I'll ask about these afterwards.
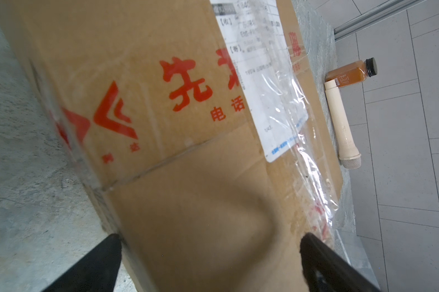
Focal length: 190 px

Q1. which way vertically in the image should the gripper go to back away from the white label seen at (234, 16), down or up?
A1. Down.

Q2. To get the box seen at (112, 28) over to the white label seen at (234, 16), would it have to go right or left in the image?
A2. Right.

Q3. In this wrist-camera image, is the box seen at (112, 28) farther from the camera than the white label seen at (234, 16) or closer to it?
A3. Closer.

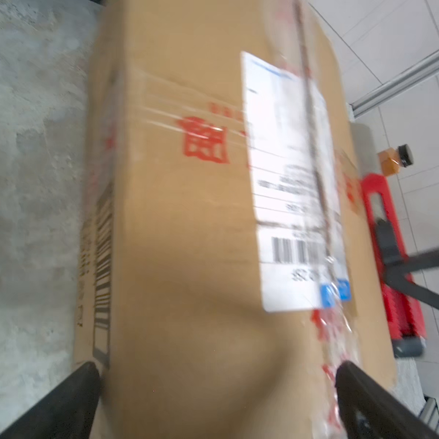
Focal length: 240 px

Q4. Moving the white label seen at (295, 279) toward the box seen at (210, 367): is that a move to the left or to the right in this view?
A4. Left.

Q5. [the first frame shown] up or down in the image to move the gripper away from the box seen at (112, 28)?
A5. Down.

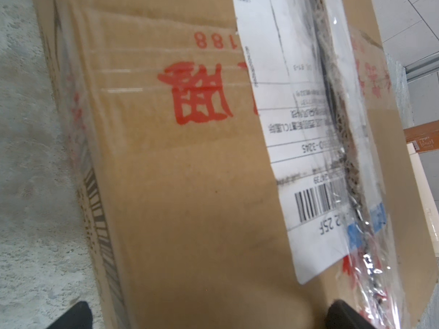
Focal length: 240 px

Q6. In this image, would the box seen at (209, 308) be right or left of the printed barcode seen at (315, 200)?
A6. Left.

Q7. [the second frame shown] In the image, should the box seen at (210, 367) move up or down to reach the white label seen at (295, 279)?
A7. Up.

